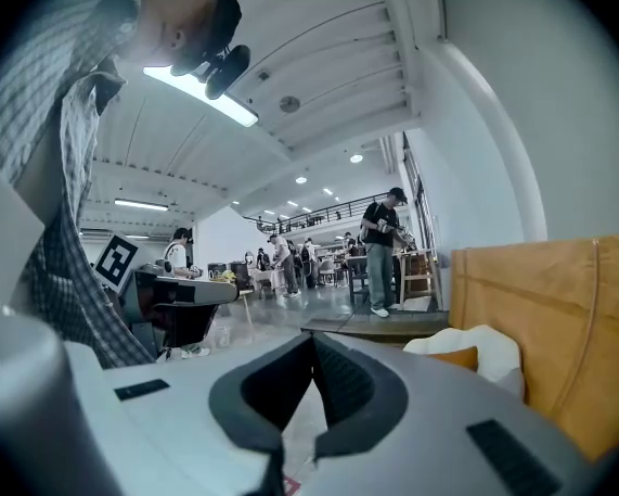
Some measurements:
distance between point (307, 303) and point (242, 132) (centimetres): 299
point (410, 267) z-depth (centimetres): 261
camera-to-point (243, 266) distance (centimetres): 458
